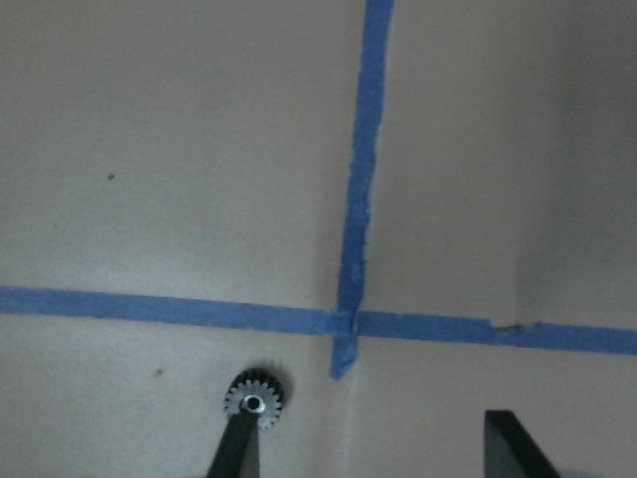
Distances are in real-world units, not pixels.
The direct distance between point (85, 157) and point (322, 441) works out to fourteen centimetres.
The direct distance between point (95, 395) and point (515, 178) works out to eighteen centimetres.
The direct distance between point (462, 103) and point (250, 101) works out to eight centimetres.
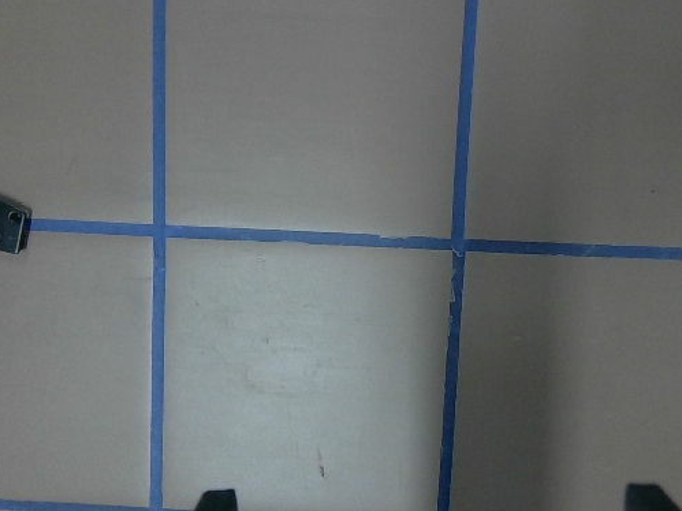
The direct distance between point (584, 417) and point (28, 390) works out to forty-six centimetres.
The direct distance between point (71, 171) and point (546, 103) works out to thirty-eight centimetres.
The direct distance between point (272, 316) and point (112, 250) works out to fourteen centimetres.
